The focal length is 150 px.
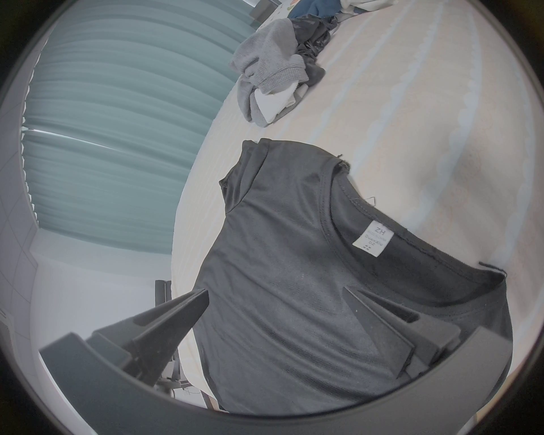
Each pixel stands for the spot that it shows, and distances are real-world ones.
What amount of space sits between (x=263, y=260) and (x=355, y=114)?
0.21 metres

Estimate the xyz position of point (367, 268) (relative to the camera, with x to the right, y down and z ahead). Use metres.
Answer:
(0.078, 0.041, 0.102)

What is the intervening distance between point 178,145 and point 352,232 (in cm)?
160.7

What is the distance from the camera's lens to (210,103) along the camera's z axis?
1039 mm

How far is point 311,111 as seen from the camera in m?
0.19

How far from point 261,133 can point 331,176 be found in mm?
212

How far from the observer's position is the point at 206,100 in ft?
3.31

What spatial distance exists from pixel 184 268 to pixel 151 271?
2031mm

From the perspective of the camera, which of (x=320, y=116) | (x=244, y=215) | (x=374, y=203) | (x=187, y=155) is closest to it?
(x=374, y=203)

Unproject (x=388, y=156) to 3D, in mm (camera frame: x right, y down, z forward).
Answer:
(105, -55, 104)

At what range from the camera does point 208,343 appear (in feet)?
0.90

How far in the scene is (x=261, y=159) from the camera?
0.746ft

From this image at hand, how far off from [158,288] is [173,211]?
1.23 metres

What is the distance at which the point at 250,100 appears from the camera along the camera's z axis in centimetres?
26.9

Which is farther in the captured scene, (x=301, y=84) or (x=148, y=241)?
(x=148, y=241)

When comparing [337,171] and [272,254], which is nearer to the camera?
[337,171]

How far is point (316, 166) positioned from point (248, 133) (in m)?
0.26

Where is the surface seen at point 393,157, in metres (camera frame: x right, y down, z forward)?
(0.107, -0.053, 0.101)

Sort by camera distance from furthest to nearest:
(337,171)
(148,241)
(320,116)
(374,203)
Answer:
(148,241), (320,116), (337,171), (374,203)

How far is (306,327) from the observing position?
125mm

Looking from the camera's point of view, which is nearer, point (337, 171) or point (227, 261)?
point (337, 171)

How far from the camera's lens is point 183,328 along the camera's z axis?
5.8 centimetres

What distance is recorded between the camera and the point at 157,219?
64.63 inches
